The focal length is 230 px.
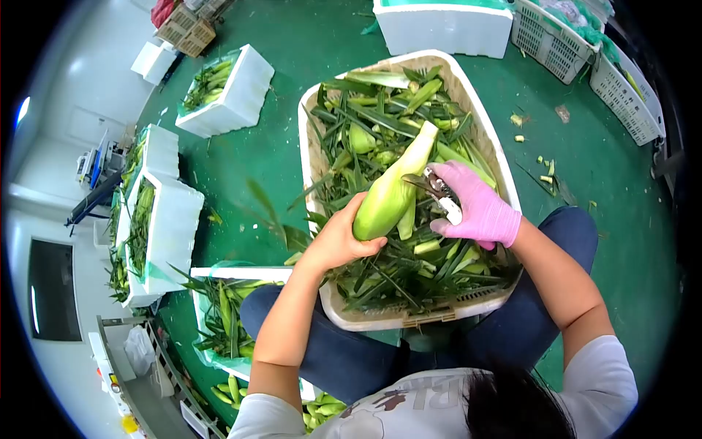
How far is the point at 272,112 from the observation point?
1148mm

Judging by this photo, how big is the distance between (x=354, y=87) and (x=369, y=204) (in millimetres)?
436

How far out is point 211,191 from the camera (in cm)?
128.5

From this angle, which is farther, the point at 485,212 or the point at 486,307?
the point at 486,307

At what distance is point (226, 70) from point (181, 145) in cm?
106.0

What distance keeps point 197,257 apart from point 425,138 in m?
1.601

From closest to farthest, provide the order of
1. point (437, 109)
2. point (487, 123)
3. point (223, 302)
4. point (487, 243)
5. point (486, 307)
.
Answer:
point (487, 243) < point (486, 307) < point (487, 123) < point (437, 109) < point (223, 302)

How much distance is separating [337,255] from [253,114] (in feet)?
3.811

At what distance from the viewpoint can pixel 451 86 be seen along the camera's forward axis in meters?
0.517

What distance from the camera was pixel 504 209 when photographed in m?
0.255

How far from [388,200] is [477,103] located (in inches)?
14.98

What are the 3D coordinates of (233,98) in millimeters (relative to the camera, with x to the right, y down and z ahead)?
(-606, -624, 960)

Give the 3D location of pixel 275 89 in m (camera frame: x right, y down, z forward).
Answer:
(-0.450, -0.781, 1.182)

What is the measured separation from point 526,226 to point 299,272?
0.355 meters

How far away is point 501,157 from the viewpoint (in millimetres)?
394

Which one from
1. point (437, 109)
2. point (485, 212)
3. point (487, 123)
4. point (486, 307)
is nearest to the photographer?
point (485, 212)

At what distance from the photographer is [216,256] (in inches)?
47.78

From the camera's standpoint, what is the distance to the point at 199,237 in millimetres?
1273

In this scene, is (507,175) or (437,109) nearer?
(507,175)

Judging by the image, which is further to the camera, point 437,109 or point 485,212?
point 437,109

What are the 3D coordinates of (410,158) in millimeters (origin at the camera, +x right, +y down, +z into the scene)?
(80, -72, 272)

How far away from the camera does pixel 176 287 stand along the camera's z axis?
96.0 centimetres

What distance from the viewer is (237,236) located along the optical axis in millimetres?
1129
